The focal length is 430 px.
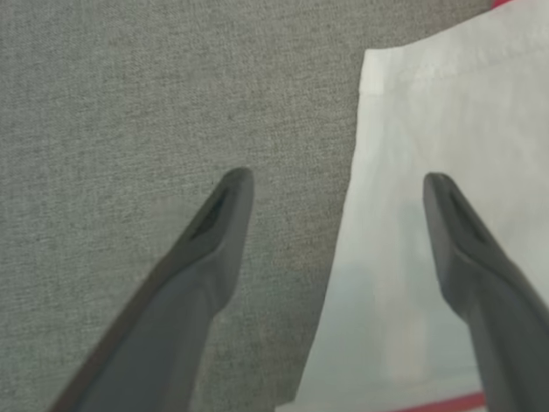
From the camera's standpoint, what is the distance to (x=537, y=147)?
10.2cm

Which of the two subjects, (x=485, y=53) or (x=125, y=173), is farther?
(x=125, y=173)

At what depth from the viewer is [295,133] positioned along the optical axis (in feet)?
0.52

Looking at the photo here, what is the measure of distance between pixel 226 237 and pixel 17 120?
0.13 metres

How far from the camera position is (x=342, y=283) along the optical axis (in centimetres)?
14.6

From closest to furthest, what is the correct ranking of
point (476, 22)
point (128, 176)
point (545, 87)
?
point (545, 87), point (476, 22), point (128, 176)

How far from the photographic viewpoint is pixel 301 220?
155 mm

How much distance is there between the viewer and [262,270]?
0.16 m

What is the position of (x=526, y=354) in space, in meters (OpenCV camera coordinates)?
(0.037, 0.022, 0.060)

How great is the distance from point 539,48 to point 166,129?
5.05 inches

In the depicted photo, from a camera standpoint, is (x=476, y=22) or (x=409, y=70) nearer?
(x=476, y=22)

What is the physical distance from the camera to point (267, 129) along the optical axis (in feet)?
0.52

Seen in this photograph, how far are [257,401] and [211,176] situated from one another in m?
0.08

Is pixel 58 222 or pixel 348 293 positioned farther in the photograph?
pixel 58 222

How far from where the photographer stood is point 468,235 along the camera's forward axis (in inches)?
3.07

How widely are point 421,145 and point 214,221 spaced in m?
0.08

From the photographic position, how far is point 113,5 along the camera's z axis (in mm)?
175

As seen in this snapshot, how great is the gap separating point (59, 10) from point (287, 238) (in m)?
0.13

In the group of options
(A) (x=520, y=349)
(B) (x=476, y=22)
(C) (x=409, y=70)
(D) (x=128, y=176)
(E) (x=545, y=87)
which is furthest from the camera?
(D) (x=128, y=176)

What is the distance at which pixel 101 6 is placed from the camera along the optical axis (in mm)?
175

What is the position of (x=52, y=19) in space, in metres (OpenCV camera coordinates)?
(-0.091, -0.077, 0.178)

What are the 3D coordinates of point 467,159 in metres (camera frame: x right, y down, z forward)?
(0.056, -0.013, 0.118)
